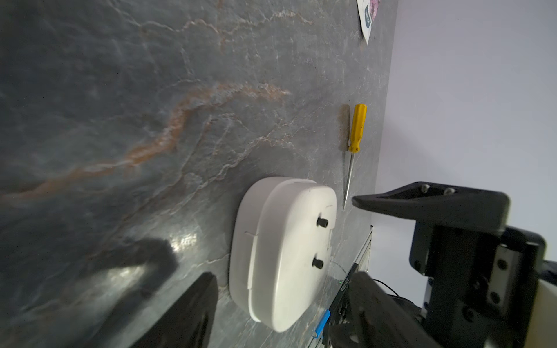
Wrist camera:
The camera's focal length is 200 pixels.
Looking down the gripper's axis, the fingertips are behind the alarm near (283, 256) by 1.5 centimeters.
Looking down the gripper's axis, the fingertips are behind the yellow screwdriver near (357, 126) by 22.7 centimeters.
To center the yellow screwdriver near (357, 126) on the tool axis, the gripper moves 11.4 centimeters to the right and 1.2 centimeters up.
